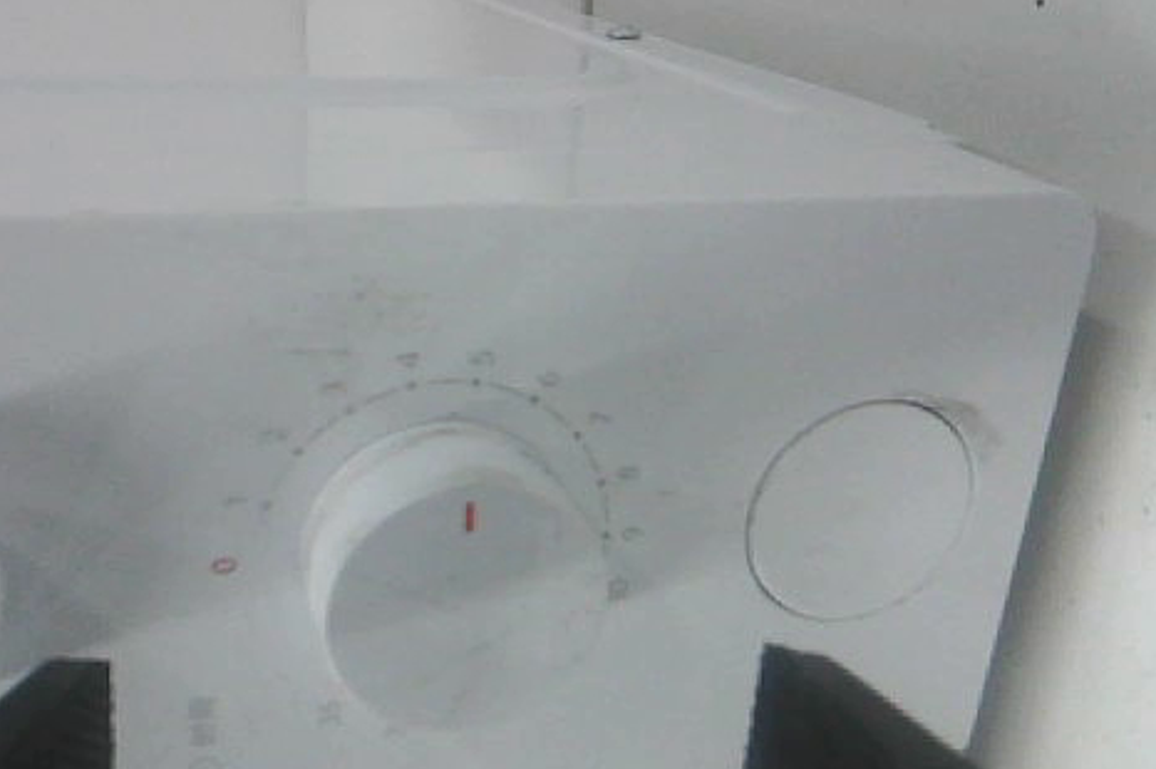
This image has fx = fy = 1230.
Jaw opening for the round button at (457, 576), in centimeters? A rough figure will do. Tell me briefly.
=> From the image, the width of the round button at (457, 576) is estimated at 3 cm.
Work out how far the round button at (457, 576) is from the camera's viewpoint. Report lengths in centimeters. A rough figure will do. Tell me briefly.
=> In camera coordinates, the round button at (457, 576) has a depth of 15 cm.
